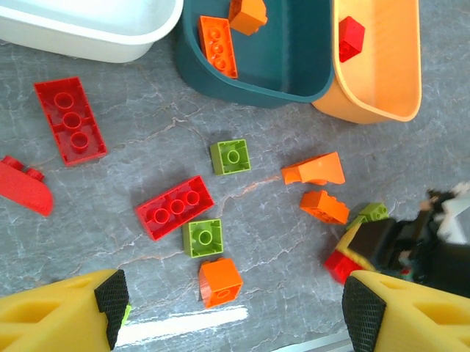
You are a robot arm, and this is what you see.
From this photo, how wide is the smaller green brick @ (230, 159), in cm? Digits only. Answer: 3.6
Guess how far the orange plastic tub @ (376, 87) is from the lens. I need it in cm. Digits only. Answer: 42.2
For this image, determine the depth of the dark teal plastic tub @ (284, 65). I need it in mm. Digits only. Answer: 348
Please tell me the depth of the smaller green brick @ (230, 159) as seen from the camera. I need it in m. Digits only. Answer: 0.293
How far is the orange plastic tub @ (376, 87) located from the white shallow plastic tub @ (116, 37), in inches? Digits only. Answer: 14.6
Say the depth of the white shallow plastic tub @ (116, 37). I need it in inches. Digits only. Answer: 7.8
